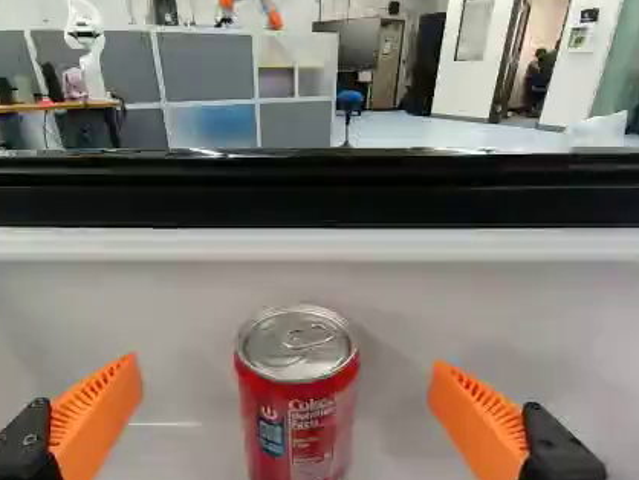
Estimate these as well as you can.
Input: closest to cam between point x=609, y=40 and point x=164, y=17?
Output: Point x=164, y=17
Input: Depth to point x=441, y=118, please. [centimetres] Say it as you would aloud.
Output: Eight hundred fourteen centimetres
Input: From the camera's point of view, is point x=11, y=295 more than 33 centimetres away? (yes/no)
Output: No
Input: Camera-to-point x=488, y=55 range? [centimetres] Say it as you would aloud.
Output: Seven hundred forty-two centimetres
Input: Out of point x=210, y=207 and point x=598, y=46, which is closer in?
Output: Point x=210, y=207
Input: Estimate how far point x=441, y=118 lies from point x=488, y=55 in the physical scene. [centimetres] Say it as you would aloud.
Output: One hundred twenty-nine centimetres
